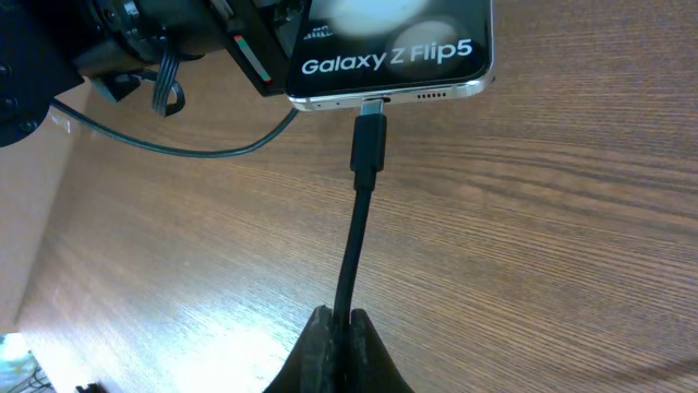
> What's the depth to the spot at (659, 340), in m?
The camera is 0.169 meters from the spot at (659, 340).
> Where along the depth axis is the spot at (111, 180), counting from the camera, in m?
That's 0.555 meters.
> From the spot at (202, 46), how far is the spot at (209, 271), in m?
They're about 0.252 meters apart.
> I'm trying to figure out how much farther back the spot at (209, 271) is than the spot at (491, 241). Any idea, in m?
0.148 meters, approximately.
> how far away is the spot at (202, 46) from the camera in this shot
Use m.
Roughly 0.183 meters from the viewpoint.
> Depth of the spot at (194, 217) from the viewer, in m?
About 0.405 meters.
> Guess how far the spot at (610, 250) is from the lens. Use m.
Roughly 0.187 meters from the viewpoint.
